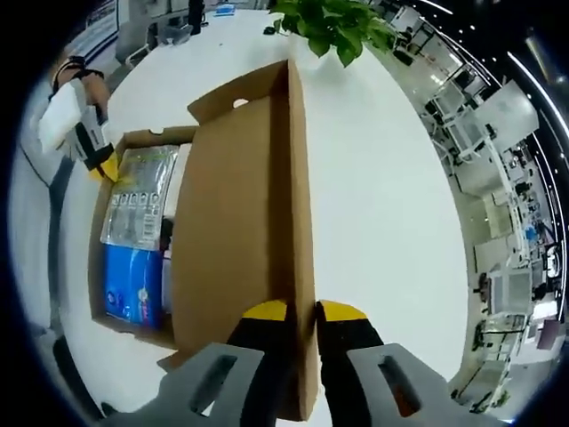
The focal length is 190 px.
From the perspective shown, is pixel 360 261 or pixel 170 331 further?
pixel 360 261

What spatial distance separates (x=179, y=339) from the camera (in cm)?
12.9

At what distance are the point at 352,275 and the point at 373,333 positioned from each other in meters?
0.257

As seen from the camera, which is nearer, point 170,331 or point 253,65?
point 170,331

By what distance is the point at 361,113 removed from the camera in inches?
18.38

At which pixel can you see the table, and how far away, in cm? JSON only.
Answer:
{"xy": [382, 196], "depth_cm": 38.7}

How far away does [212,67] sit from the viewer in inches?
15.23

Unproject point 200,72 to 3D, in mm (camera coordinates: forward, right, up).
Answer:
(370, -288, 424)

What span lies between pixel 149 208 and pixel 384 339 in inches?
18.28

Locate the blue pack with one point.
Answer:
(132, 283)

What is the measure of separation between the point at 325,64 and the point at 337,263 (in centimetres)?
69.2

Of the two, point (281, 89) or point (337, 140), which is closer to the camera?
point (281, 89)

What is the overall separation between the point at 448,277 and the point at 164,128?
2.382 ft

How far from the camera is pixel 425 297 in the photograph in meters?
0.346

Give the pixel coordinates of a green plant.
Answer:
(330, 27)

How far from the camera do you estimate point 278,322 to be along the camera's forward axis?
0.258 feet

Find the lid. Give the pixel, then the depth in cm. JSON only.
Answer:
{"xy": [236, 222], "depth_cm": 14.3}

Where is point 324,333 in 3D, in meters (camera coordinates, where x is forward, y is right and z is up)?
(0.073, 0.012, -0.053)

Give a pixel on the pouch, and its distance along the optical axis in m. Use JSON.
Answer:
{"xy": [139, 196], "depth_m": 0.192}

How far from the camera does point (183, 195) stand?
174 millimetres

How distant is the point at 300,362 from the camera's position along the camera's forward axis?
7.7cm

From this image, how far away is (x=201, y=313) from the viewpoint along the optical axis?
5.09 inches
